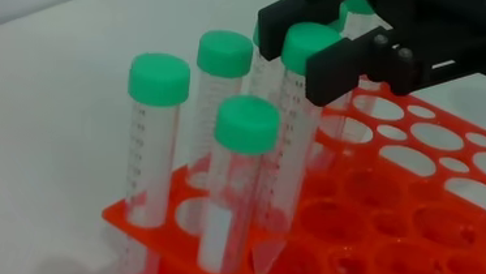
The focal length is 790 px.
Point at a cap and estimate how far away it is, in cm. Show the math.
Pixel: (160, 76)
Opposite edges: (129, 80), (189, 80)
Size in pixels = 189 - 129 = 60 px
True size ≈ 2.0 cm
Distance from the camera = focal length * true size / size in pixels = 790 * 2.0 / 60 = 26.3 cm
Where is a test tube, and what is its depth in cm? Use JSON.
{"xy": [246, 125], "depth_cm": 25.0}
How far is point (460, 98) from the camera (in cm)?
58.5
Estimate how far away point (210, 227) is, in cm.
27.5
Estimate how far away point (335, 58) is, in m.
0.27
